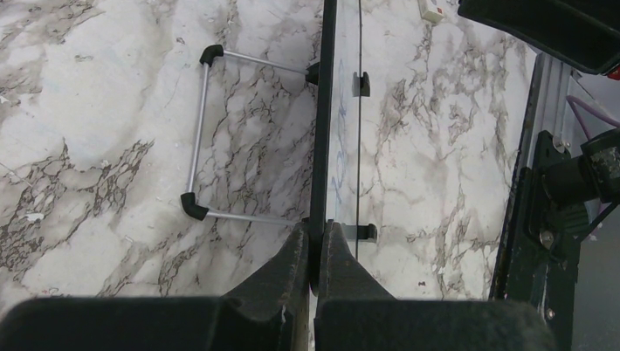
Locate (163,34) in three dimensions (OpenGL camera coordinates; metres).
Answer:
(-0.128, 0.124, -0.344)

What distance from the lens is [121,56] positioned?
12.66 inches

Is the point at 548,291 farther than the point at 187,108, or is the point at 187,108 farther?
the point at 548,291

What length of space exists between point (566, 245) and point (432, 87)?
0.952ft

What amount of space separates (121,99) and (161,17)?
0.093 metres

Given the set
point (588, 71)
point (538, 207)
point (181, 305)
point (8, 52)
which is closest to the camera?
point (181, 305)

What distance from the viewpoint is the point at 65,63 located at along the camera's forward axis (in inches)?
11.83

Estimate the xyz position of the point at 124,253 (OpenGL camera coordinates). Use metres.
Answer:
(-0.130, -0.055, -0.274)

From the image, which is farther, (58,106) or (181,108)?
(181,108)

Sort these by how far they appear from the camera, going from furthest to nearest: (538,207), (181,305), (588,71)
(538,207) > (588,71) > (181,305)

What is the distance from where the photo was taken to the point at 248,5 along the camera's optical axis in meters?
0.397

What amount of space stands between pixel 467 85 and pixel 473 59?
0.058 metres

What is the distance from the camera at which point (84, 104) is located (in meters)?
0.296

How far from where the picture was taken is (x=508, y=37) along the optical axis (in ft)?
2.064

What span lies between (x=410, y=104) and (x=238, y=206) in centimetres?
25.6

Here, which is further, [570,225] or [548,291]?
[570,225]

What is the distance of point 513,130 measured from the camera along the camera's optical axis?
0.545 metres

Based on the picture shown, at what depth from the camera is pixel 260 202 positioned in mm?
331

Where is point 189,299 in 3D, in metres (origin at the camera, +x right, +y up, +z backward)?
(-0.011, -0.012, -0.035)

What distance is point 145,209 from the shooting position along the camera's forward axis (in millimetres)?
290

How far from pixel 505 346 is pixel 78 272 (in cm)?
28.9

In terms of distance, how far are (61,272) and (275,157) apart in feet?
0.594

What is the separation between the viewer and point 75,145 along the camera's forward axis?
0.933ft
